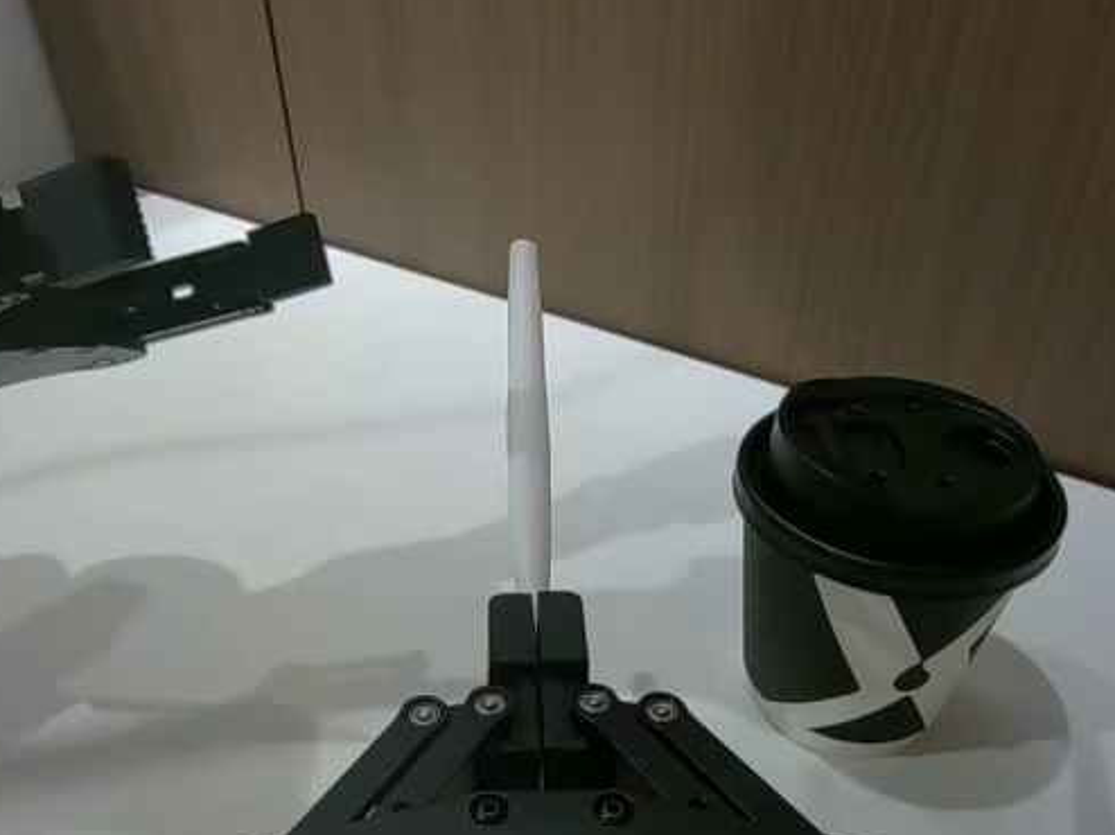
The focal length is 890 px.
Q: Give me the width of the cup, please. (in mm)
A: 86 mm
